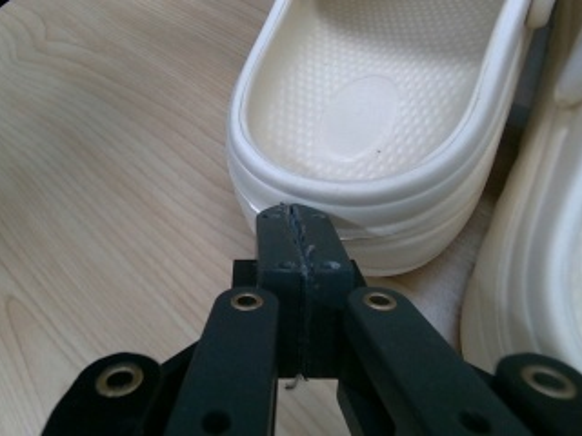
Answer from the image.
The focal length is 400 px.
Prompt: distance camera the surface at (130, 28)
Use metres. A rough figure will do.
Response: 0.27 metres

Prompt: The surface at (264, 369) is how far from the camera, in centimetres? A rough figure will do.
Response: 6 centimetres

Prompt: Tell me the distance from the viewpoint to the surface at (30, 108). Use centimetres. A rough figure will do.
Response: 25 centimetres

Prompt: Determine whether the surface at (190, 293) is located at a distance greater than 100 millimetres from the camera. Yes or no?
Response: yes

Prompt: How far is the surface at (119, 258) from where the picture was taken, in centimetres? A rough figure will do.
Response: 18 centimetres

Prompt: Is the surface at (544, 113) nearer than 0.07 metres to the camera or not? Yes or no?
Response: no

